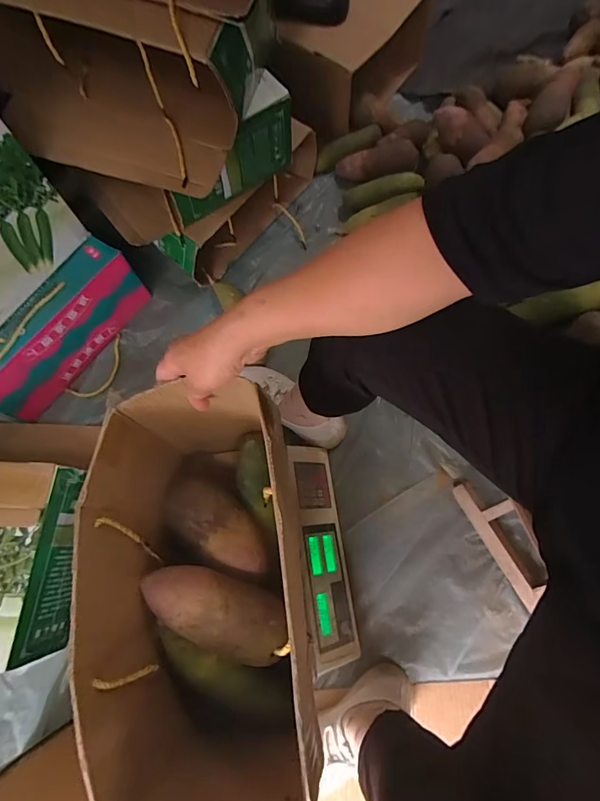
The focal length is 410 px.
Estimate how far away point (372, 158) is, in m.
0.90
